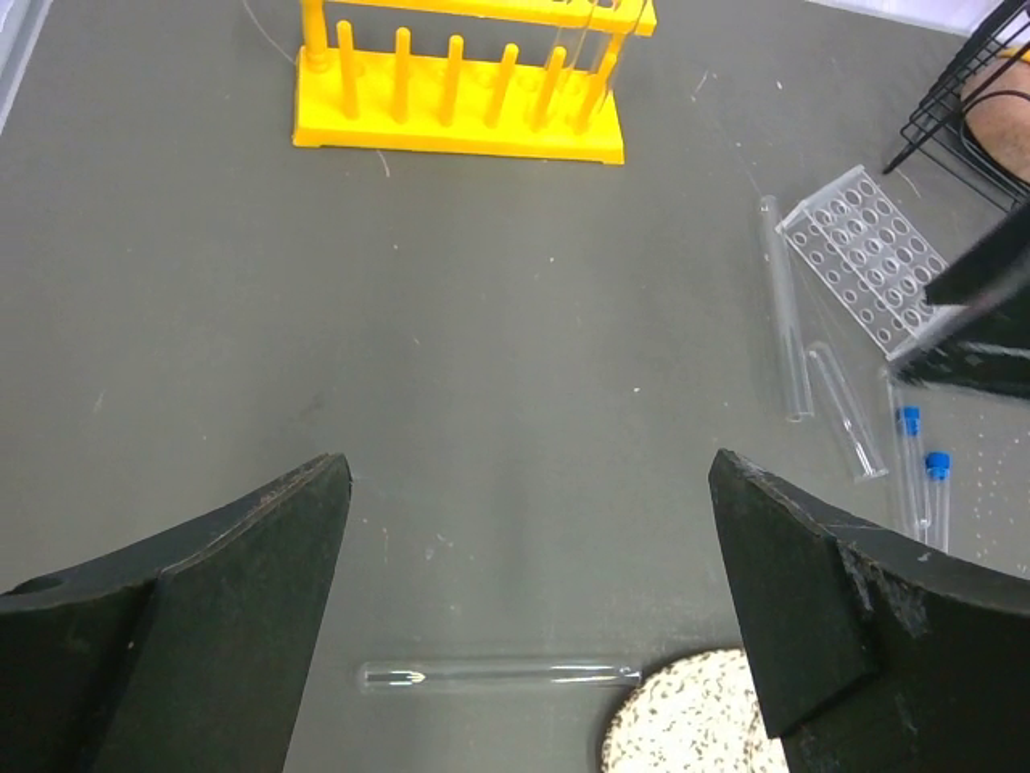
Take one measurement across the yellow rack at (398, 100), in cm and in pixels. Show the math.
Actual span ~ 21.1 cm
Edge pixels: (297, 63), (609, 80)
Span in pixels = sqrt((609 - 297)**2 + (80 - 63)**2) = 312 px
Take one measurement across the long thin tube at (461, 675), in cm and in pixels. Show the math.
Actual span ~ 15.1 cm
Edge pixels: (358, 678), (639, 671)
Span in pixels = sqrt((639 - 358)**2 + (678 - 671)**2) = 281 px
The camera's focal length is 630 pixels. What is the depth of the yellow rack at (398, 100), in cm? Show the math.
Depth = focal length * actual span / span in pixels = 630 * 21.1 / 312 = 42.6 cm
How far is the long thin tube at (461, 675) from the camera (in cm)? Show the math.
Depth = focal length * actual span / span in pixels = 630 * 15.1 / 281 = 33.9 cm
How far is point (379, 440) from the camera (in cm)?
36.1
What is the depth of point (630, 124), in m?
0.489
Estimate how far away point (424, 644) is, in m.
0.329
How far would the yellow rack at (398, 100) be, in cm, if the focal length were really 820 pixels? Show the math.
Depth = focal length * actual span / span in pixels = 820 * 21.1 / 312 = 55.5 cm
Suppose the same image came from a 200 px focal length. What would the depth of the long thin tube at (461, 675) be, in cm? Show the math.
Depth = focal length * actual span / span in pixels = 200 * 15.1 / 281 = 10.7 cm
